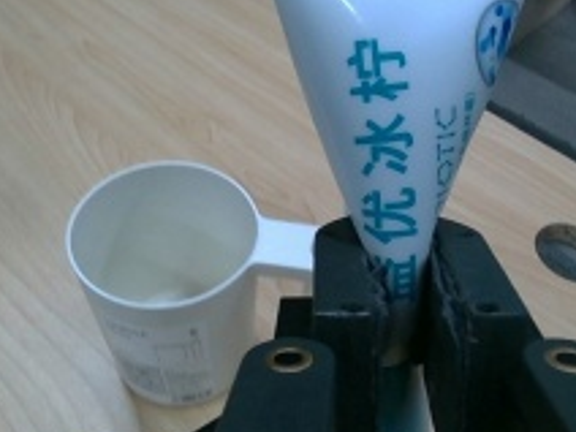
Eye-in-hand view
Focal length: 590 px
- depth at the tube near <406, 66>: 0.07 meters
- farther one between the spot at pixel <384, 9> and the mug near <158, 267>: The mug near <158, 267>
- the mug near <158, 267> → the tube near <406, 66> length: 0.25 meters
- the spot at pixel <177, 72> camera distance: 0.47 meters
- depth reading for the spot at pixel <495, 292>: 0.08 meters
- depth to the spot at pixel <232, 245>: 0.28 meters
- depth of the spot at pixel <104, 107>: 0.44 meters
